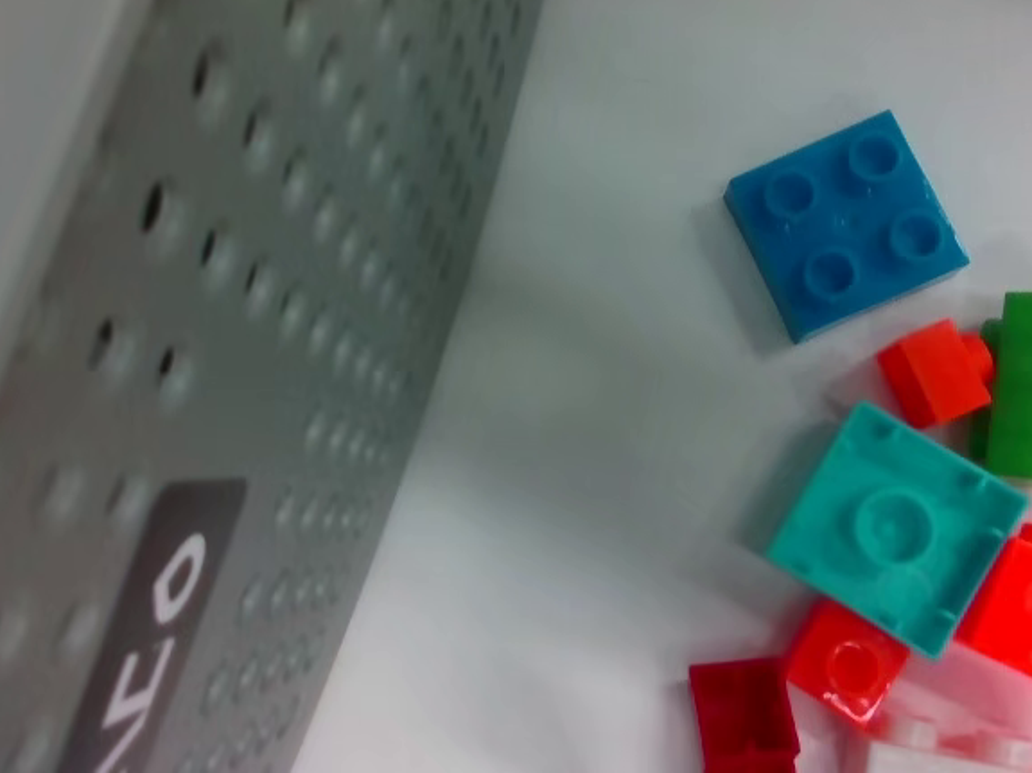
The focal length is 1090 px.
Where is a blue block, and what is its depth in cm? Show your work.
Location: (846, 221)
Endpoints: (758, 267), (930, 185)
Span in the image = √((930 - 758)² + (267 - 185)²) = 191 px
Physical span ≈ 3.2 cm
Distance = focal length × physical span / span in the image = 1090 × 3.2 / 191 = 18.3 cm
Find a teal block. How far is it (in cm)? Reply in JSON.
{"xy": [894, 528], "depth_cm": 18.3}
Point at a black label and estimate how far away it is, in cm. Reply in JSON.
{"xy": [155, 637], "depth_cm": 9.9}
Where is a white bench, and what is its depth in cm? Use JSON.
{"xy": [594, 452], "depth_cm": 19.7}
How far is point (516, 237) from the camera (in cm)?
20.4
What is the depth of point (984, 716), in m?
0.186
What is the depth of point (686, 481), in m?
0.195
